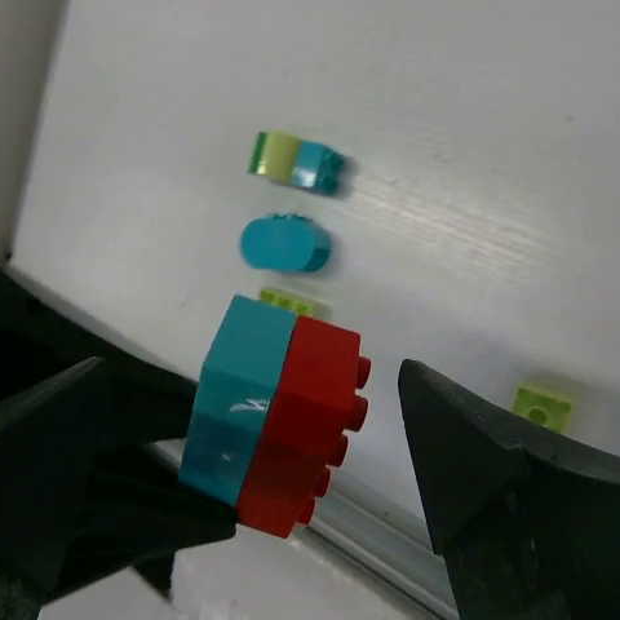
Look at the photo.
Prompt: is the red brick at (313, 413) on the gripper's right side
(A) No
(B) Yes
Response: (B) Yes

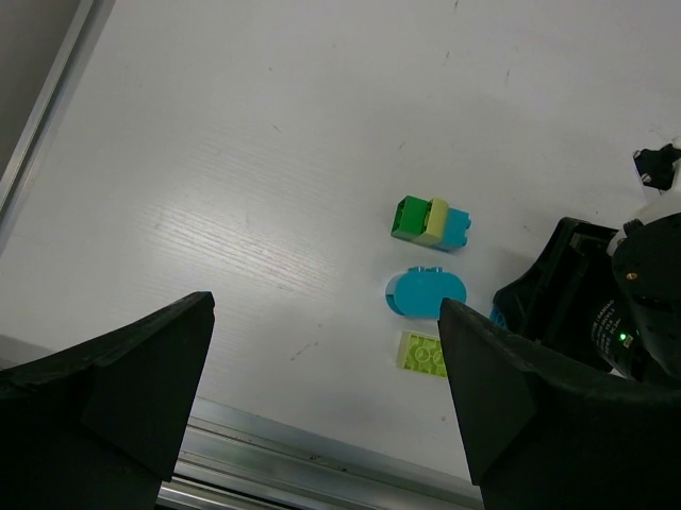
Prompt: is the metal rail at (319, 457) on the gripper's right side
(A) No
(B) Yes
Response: (A) No

